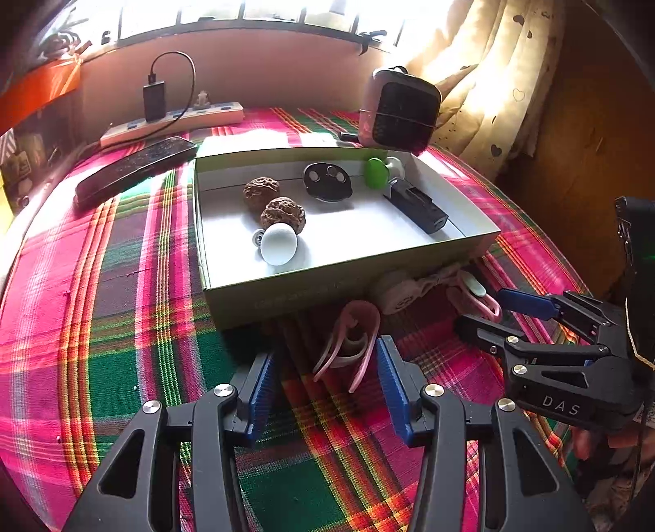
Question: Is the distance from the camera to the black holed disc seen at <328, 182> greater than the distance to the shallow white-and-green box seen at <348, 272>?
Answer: yes

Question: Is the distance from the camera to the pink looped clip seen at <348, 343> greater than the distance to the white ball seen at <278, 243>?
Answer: no

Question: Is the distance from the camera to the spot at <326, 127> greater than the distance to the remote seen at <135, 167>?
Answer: yes

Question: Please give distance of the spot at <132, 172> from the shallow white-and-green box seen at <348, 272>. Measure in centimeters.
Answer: ~24.9 centimeters

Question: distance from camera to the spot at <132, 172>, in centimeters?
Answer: ~18.9 centimeters

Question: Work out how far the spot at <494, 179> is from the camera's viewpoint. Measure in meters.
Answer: ~0.806 meters

